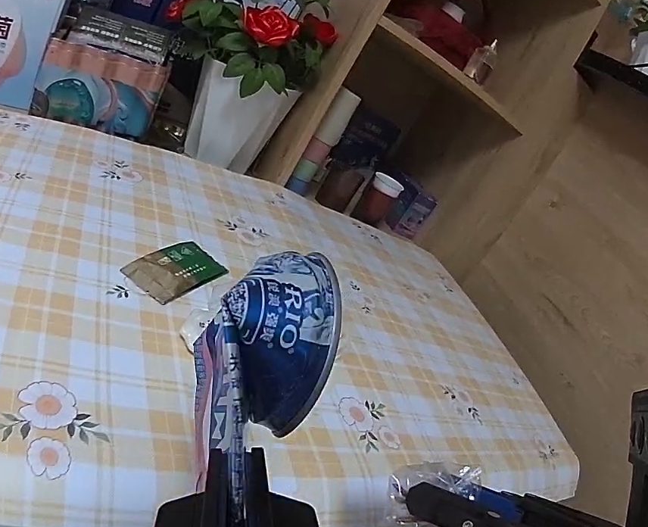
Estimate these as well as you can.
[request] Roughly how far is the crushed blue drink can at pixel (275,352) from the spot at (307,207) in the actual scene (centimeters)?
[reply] About 68.5 centimeters, straight-line.
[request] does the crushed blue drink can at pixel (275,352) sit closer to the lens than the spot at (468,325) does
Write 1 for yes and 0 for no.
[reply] 1
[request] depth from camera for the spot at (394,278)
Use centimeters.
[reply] Somewhere near 74.9 centimeters.
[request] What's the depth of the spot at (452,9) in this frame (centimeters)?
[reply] It's about 92.8 centimeters away.
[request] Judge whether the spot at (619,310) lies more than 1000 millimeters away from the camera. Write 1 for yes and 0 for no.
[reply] 0
